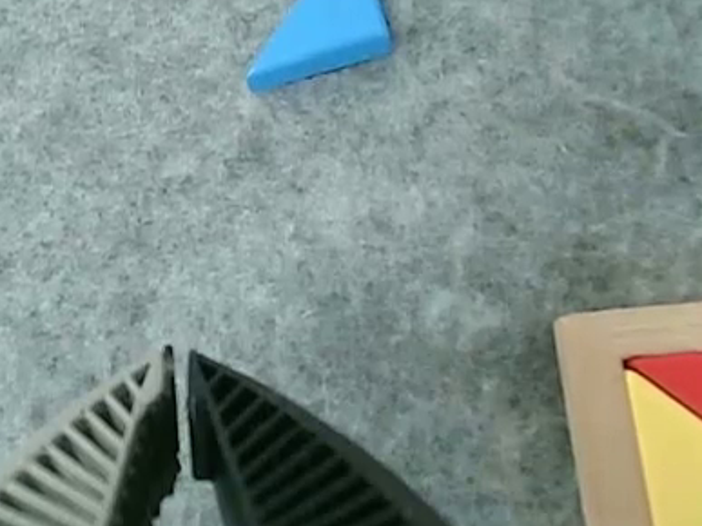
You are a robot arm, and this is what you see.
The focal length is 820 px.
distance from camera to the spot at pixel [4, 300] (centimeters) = 18
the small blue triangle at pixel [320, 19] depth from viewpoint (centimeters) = 19
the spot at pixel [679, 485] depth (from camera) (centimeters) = 15
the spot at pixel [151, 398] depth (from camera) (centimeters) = 11
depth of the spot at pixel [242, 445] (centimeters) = 11
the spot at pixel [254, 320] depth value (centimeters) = 17
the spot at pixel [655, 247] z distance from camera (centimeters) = 17
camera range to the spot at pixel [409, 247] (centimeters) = 17
